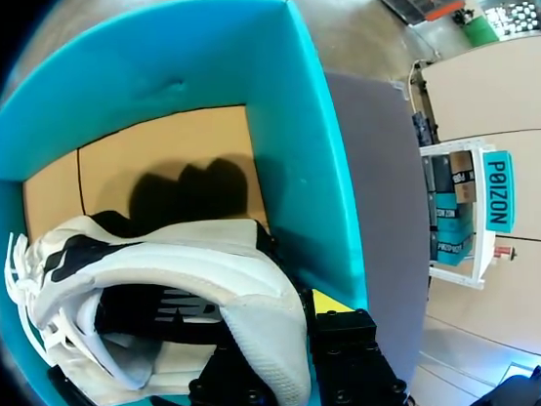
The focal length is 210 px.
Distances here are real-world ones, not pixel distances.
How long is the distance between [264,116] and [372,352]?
17.3cm

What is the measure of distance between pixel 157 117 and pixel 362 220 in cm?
29.1

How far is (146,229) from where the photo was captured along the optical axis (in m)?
0.184

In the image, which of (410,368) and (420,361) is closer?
(410,368)

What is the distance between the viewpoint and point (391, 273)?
285 mm

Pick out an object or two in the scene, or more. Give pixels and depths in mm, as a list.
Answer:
- box wall [305, 151]: 115 mm
- white shoe [198, 269]: 68 mm

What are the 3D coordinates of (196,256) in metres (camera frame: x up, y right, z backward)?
(-0.020, -0.029, -0.073)

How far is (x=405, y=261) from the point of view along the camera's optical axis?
0.297 metres

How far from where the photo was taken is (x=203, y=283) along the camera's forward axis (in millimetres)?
65

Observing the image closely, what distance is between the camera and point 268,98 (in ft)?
0.476

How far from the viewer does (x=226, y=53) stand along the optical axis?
0.122 m

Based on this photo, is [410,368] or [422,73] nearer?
[410,368]

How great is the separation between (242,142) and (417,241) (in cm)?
34.5

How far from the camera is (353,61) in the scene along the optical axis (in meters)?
1.237

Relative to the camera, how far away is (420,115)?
0.978 metres

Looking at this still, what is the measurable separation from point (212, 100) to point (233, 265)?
0.177m

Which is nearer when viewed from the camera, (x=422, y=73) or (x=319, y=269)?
(x=319, y=269)

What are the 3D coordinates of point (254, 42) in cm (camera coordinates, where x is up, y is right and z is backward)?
(11.6, -1.6, -11.6)
